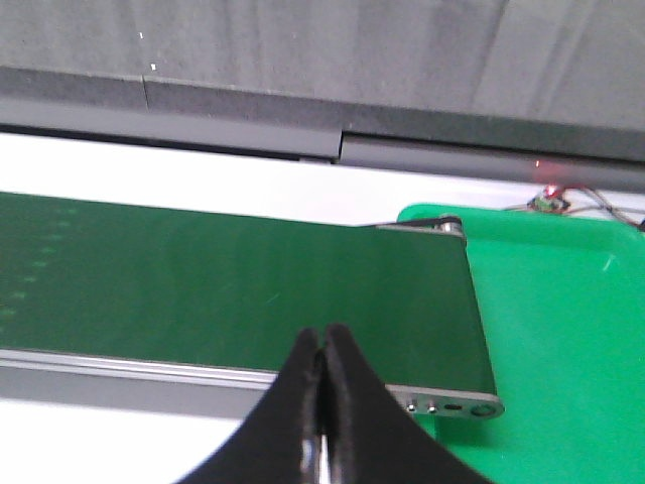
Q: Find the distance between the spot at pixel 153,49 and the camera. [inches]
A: Roughly 22.9 in
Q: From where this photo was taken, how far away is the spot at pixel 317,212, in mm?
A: Roughly 542 mm
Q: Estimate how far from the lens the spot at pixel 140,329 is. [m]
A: Roughly 0.340 m
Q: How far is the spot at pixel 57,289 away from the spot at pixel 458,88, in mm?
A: Roughly 465 mm
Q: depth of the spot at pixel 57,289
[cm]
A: Roughly 35.7 cm
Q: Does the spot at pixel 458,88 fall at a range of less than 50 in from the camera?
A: Yes
